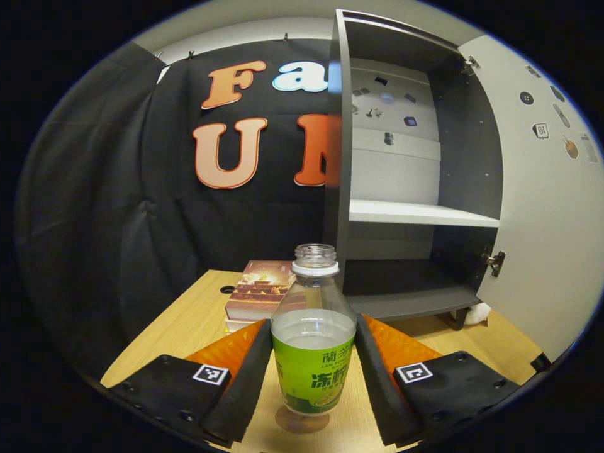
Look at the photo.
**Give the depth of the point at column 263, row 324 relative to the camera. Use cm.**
The point at column 263, row 324 sits about 13.1 cm away.

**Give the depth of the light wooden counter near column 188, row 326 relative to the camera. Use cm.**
The light wooden counter near column 188, row 326 sits about 43.4 cm away.

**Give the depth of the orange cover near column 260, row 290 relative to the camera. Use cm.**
The orange cover near column 260, row 290 sits about 46.5 cm away.

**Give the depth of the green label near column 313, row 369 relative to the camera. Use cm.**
The green label near column 313, row 369 sits about 10.4 cm away.

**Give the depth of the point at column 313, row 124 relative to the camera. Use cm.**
The point at column 313, row 124 sits about 68.1 cm away.

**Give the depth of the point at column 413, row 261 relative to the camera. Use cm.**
The point at column 413, row 261 sits about 58.9 cm away.

